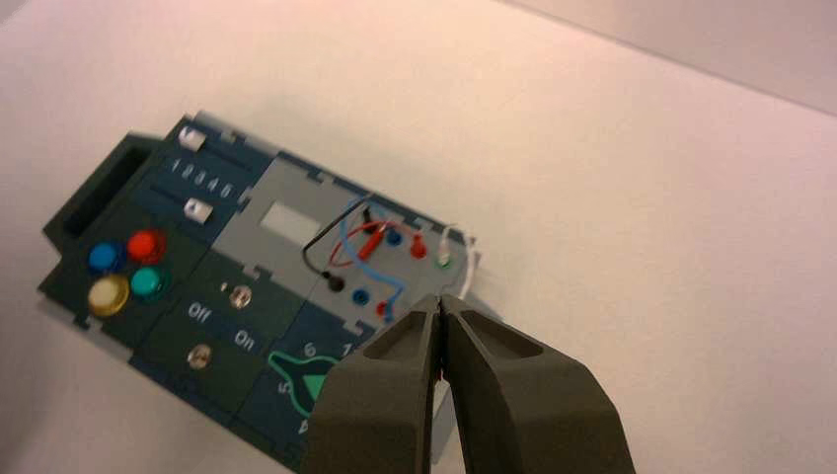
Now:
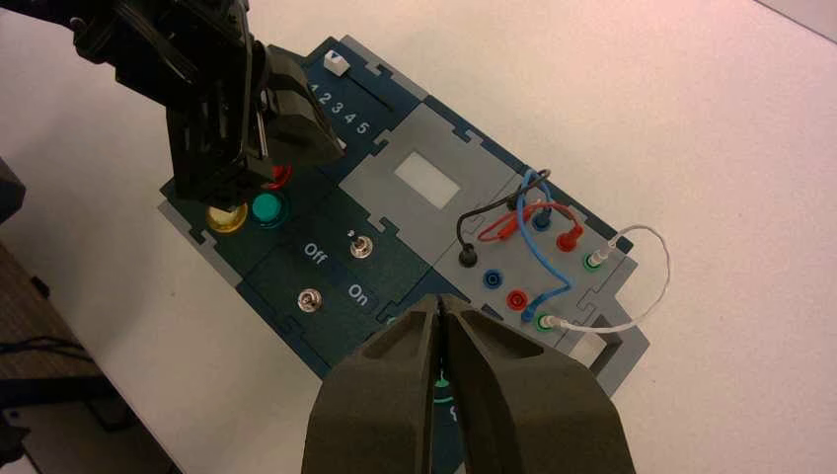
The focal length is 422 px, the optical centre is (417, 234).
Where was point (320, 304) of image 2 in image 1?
[210, 357]
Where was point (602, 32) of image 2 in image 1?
[437, 63]
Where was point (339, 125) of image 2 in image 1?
[203, 194]
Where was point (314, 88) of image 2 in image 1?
[175, 166]
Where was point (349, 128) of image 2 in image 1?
[214, 194]
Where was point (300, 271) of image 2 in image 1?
[186, 332]
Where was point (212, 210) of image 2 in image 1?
[93, 296]
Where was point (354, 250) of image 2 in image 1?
[234, 300]
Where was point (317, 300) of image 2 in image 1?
[206, 355]
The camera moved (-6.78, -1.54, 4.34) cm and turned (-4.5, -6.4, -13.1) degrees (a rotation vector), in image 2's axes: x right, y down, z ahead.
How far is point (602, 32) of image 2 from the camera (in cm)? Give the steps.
Same point in image 1: (437, 63)
Lens distortion: small
Corrected for the turn = (437, 63) rotated by (4.5, 6.4, 13.1) degrees = (530, 35)
Shift in x = 530 - 602 = -72 px
Pixels from centre = 530 - 417 = 113 px
Depth = (focal length * move right - pixels from centre * move ahead) / shift = (422 * (-6.78) - 113 * 4.34) / (-72) = (-2861.16 - 490.42) / (-72) = -3351.58 / (-72) = 46.5 cm
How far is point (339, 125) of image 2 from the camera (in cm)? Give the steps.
Same point in image 1: (203, 194)
Lens distortion: small
Corrected for the turn = (203, 194) rotated by (4.5, 6.4, 13.1) degrees = (274, 122)
Shift in x = 274 - 339 = -65 px
Pixels from centre = 274 - 417 = -143 px
Depth = (focal length * move right - pixels from centre * move ahead) / shift = (422 * (-6.78) - (-143) * 4.34) / (-65) = (-2861.16 - (-620.62)) / (-65) = -2240.54 / (-65) = 34.5 cm
